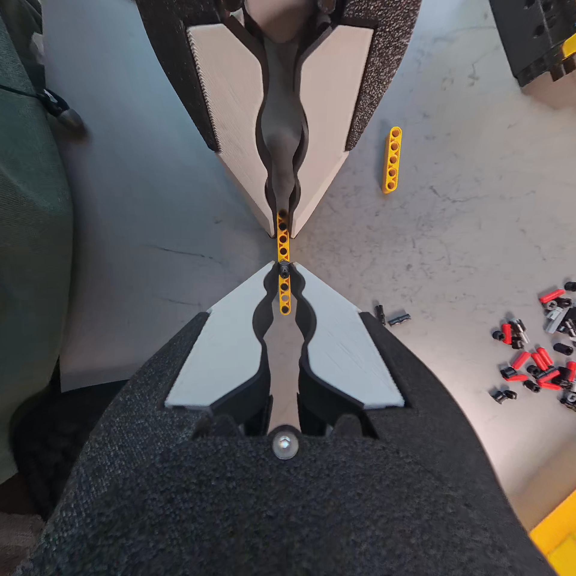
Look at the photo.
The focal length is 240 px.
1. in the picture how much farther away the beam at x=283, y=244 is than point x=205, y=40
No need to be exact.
8 cm
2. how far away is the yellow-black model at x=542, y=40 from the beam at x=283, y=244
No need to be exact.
19 cm
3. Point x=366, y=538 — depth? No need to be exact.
4 cm
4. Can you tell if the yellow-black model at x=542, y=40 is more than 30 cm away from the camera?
nope
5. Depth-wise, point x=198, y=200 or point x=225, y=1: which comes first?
point x=225, y=1
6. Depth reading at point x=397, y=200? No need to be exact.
17 cm
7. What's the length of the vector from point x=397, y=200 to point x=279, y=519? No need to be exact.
18 cm
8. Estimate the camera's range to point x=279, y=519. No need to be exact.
4 cm
